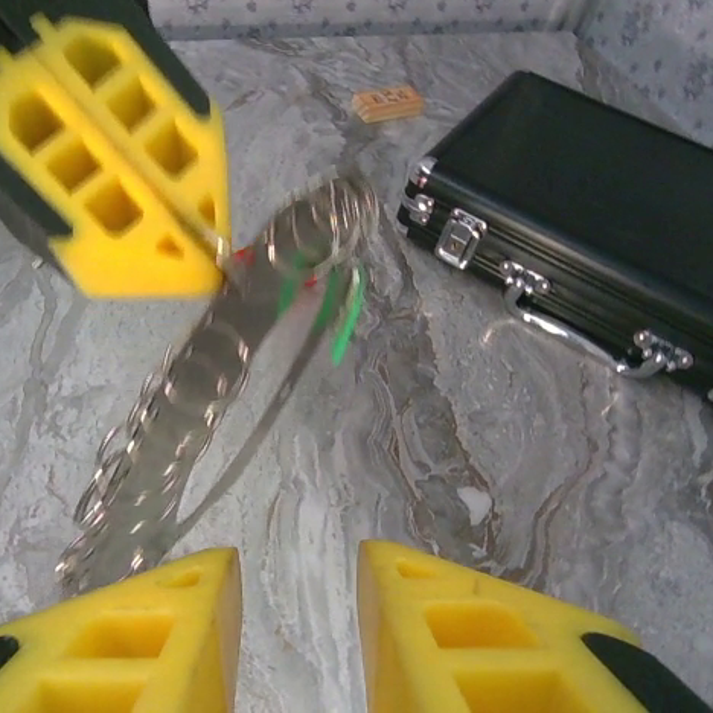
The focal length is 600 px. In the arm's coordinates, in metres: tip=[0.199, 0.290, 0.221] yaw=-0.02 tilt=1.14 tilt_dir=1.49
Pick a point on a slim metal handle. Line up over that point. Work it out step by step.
Slim metal handle: pixel (660, 355)
Spot straight below the gripper: below the picture
Offset right in the picture ≈ 0.247 m
Offset up in the picture ≈ 0.194 m
Picture right, in the arm's axes = (cos(yaw), sin(yaw)) = (cos(-0.02), sin(-0.02)) = (1.000, -0.020)
Picture up, in the arm's axes = (-sin(yaw), cos(yaw)) = (0.020, 1.000)
Move = offset right · picture right + offset up · picture up = 0.247 · (1.000, -0.020) + 0.194 · (0.020, 1.000) = (0.251, 0.189) m
Target = tip + move = (0.199, 0.290) + (0.251, 0.189) = (0.450, 0.479) m
Distance to move = √(0.251² + 0.189²) = 0.314 m
Lined up before the move (within 0.02 m)? 0.314 ≥ 0.02, so no
